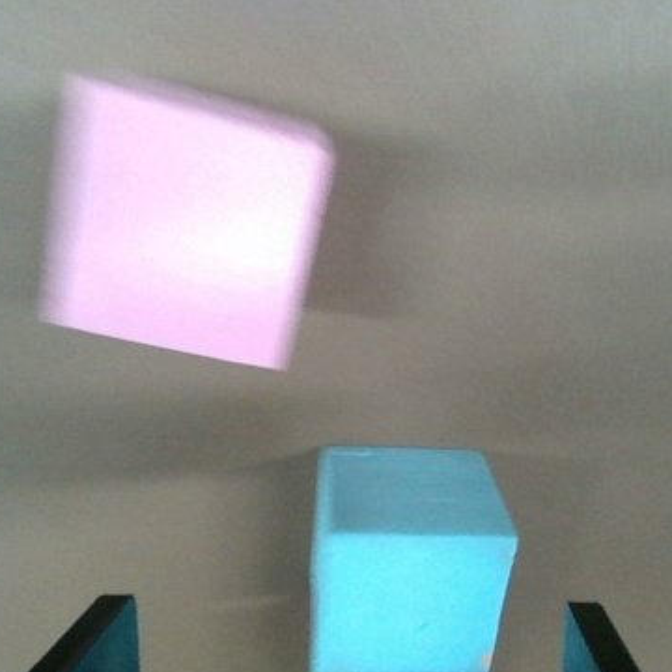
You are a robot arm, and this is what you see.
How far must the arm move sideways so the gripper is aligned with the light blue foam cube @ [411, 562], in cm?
Right 1.4 cm.
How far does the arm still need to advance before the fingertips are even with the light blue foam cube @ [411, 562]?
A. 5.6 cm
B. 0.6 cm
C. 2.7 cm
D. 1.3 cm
A
